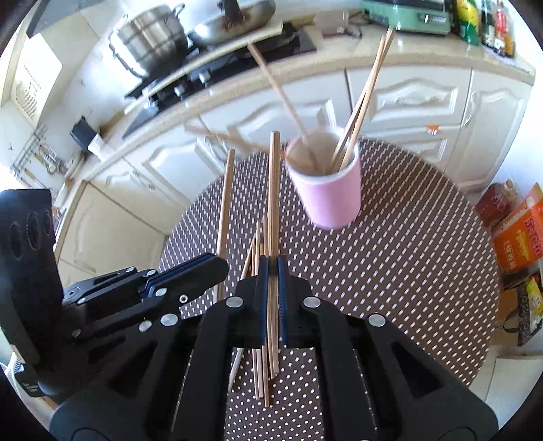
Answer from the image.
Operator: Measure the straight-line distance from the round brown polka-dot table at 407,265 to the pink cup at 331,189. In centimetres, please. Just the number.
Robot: 14.2
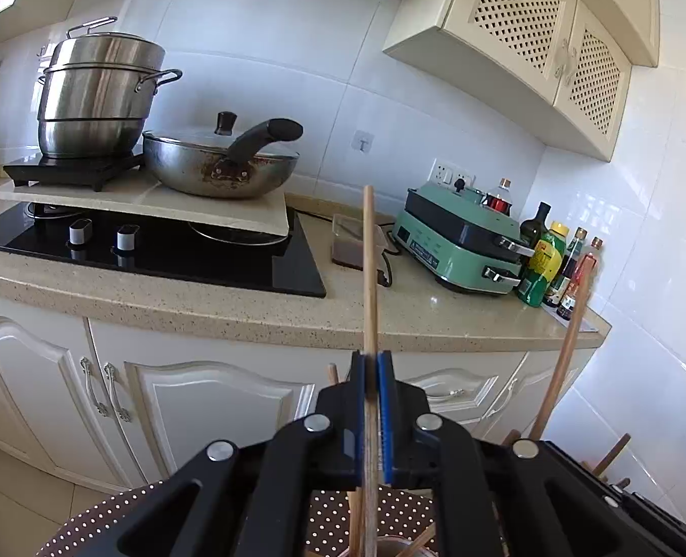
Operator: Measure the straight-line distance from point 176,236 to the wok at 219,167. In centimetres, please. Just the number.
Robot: 16.6
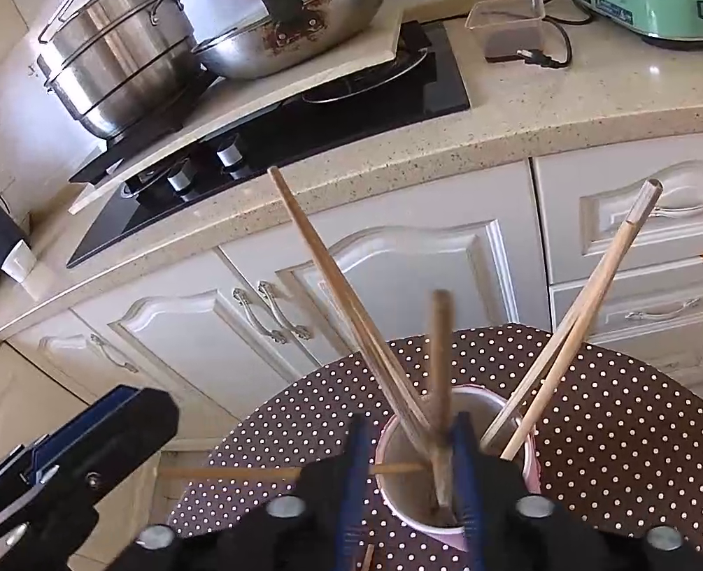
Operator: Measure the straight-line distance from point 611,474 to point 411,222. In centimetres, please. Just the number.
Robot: 34.9
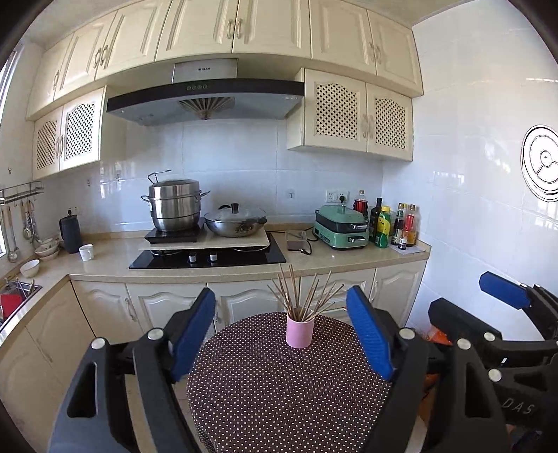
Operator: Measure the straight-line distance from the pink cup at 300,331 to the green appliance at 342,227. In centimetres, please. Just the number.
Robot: 63.6
